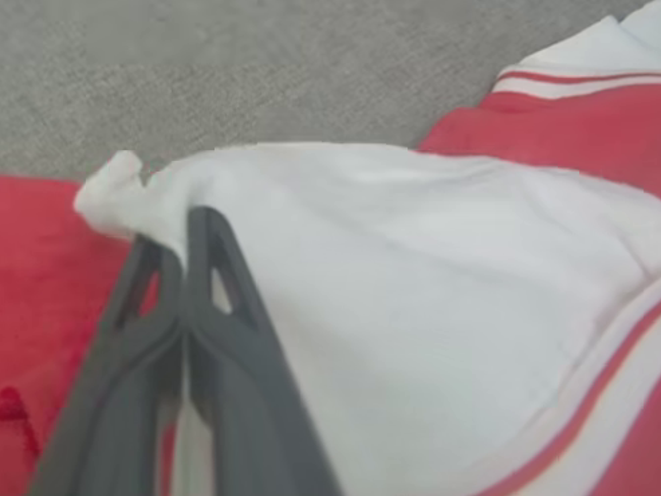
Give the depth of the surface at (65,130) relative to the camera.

0.193 m

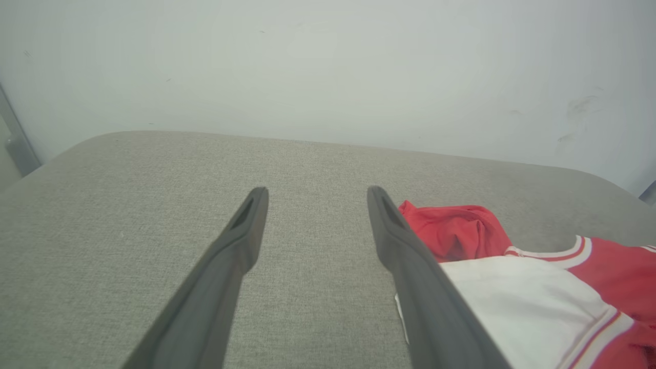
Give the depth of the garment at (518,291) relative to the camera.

0.186 m

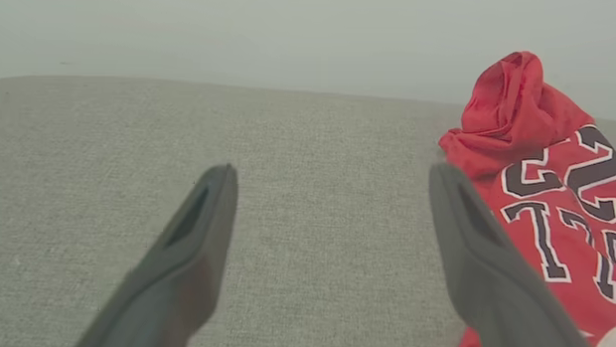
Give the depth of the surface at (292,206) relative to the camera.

0.320 m

